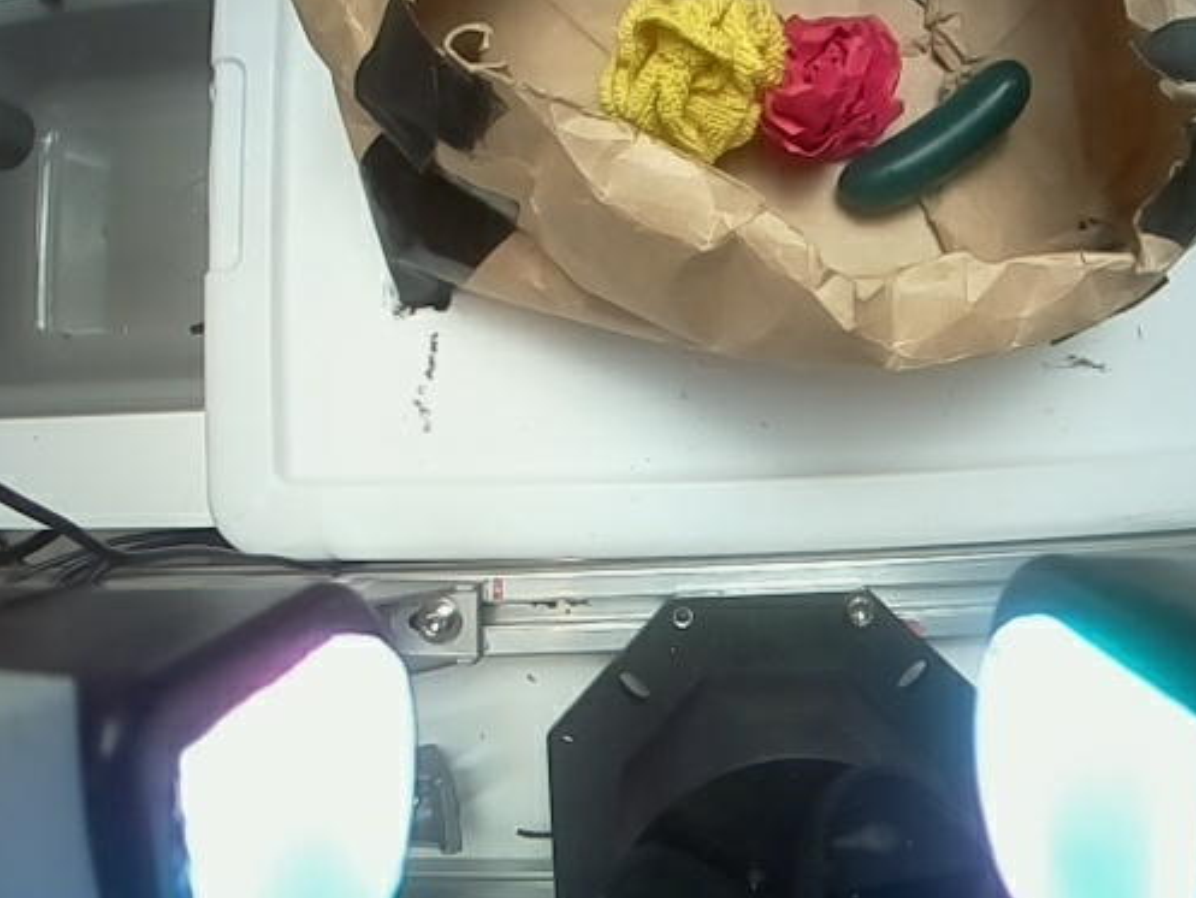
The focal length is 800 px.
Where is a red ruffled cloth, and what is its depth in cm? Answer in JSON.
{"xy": [833, 85], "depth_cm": 25.3}
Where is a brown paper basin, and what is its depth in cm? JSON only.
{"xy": [660, 253], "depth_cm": 18.6}
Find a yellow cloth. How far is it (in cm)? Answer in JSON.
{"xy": [689, 63], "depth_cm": 24.5}
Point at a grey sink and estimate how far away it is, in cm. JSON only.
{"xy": [58, 220], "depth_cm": 30.5}
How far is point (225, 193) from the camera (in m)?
0.299
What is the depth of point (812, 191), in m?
0.288
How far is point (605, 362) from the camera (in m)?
0.289
